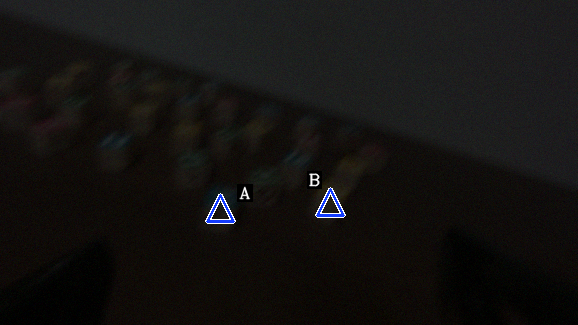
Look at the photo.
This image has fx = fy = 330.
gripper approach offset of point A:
0.18 m
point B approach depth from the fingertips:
0.23 m
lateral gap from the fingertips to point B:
0.06 m to the right
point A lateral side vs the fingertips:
Left
